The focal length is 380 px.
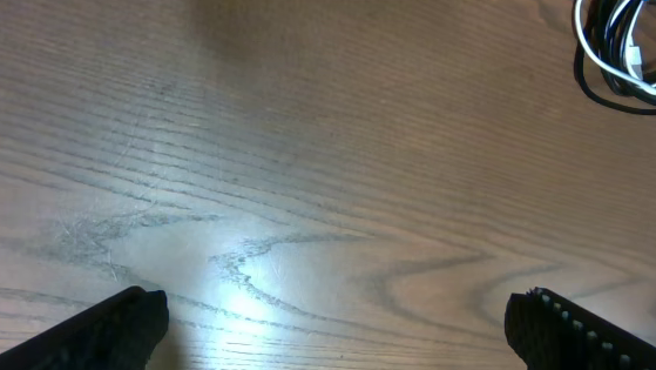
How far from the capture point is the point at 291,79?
0.23 meters

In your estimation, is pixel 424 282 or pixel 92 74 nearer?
pixel 92 74

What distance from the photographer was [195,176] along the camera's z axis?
0.24 m

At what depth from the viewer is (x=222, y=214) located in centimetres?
25.2

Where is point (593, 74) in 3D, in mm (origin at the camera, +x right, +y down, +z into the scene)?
(206, -86, 285)

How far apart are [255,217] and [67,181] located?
11.1 cm

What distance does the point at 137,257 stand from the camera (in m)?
0.25

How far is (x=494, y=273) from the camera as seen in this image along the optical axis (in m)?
0.33

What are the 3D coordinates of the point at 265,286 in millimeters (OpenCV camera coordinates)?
(-44, 72, 277)

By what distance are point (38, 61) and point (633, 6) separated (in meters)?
0.39

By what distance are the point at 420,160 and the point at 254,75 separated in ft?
0.42

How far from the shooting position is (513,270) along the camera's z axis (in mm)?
330

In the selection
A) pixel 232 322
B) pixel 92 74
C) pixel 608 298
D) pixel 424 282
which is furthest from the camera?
pixel 608 298

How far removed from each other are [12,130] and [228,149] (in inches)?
4.46

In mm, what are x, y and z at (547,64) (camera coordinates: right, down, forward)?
(162, -89, 273)

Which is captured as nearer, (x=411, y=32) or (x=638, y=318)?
(x=411, y=32)

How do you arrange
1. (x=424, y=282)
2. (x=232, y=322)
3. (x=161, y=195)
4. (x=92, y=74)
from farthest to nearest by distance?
1. (x=424, y=282)
2. (x=232, y=322)
3. (x=161, y=195)
4. (x=92, y=74)

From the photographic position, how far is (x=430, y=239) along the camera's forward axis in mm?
298

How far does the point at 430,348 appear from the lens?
335mm

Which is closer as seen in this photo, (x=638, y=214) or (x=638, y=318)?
(x=638, y=214)

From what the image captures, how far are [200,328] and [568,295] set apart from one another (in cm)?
33.1

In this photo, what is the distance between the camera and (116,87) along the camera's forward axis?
0.21m

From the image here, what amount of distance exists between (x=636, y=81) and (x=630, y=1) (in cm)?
5.9
